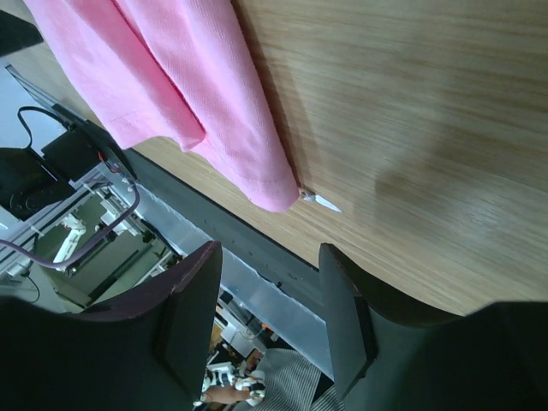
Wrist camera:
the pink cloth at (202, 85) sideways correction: Left by 2.8 centimetres
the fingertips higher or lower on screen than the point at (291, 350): Higher
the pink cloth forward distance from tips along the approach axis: 4.5 centimetres
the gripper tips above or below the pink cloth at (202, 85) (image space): Below
